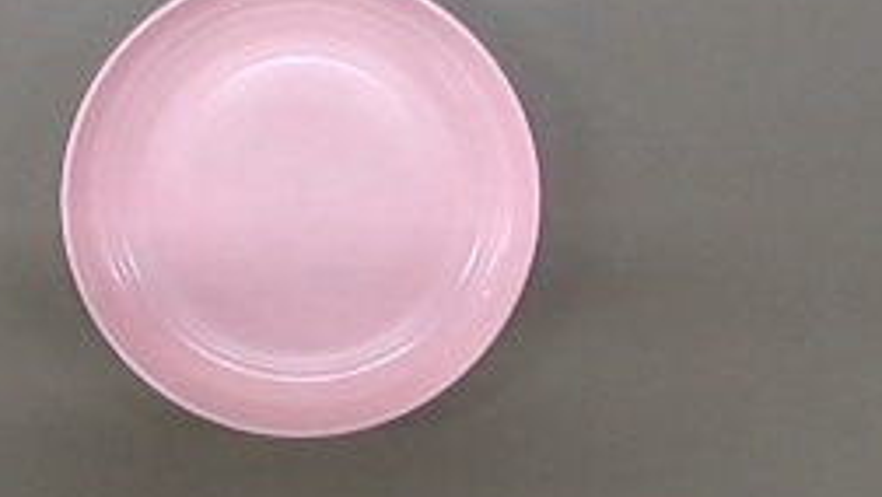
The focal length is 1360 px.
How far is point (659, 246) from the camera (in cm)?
58.3
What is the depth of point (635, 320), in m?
0.585
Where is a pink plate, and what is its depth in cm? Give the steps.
Location: (295, 187)
Edge pixels: (64, 201), (537, 201)
Span in pixels = 537 - 64 = 473 px
Physical span ~ 19.5 cm
Distance = focal length * physical span / span in pixels = 1360 * 19.5 / 473 = 56.1 cm
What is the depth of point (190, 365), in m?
0.569
